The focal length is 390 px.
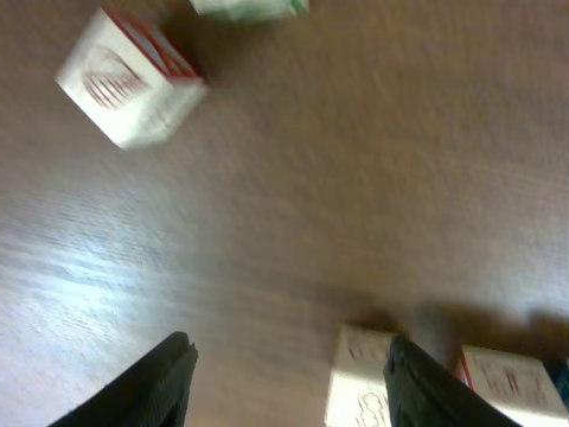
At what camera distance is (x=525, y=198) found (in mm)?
135

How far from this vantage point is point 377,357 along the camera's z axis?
151 millimetres

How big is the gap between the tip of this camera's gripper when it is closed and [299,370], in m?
0.098

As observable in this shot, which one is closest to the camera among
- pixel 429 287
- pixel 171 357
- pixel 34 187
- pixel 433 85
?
pixel 171 357

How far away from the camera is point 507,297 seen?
5.81 inches

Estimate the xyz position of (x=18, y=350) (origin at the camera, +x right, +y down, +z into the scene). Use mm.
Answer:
(-159, 82, 229)

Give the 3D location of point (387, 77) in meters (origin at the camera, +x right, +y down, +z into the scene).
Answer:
(0.036, -0.047, 0.133)

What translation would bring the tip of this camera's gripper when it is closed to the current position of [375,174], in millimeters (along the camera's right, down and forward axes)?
(34, -49, 50)

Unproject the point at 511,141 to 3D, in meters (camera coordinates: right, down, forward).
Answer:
(0.077, -0.024, 0.130)

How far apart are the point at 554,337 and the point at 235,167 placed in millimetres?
142

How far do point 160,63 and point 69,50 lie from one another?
0.062 m

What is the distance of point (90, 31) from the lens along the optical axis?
0.152 meters

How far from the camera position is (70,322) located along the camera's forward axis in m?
0.210

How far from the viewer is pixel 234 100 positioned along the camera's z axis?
0.148 meters

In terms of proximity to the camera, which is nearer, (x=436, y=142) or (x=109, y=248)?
(x=436, y=142)

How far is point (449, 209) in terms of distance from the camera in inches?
5.59

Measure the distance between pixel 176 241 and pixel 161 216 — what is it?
0.043ft

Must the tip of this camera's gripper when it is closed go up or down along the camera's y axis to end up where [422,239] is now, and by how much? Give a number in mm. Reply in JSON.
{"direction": "up", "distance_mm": 25}

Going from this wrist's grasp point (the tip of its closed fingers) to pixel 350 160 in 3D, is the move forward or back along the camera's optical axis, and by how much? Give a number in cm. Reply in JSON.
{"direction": "forward", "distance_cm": 5.0}

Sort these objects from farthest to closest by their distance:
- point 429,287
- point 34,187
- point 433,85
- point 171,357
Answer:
point 34,187
point 429,287
point 433,85
point 171,357

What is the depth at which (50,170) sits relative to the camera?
180 mm

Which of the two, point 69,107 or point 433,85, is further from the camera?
point 69,107

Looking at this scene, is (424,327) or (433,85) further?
(424,327)

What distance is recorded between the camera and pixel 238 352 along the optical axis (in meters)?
0.189

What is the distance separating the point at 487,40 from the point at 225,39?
0.293 ft

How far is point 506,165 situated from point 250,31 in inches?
4.02

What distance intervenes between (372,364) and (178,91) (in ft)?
0.406
